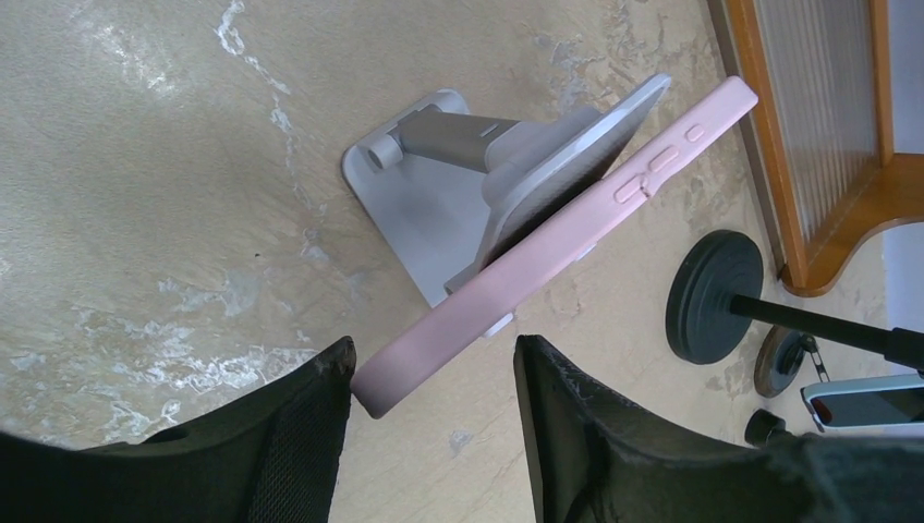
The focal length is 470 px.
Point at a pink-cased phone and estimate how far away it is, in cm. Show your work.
Location: (514, 277)
Opposite edges: (539, 226), (569, 262)
Size in the image = √((569 - 539)² + (262 - 226)²) = 47 px
Physical size ≈ 1.2 cm
Distance = focal length · physical size / size in the image = 470 · 1.2 / 47 = 12.0 cm
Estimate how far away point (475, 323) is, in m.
0.11
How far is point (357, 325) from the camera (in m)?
0.22
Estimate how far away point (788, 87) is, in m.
0.37
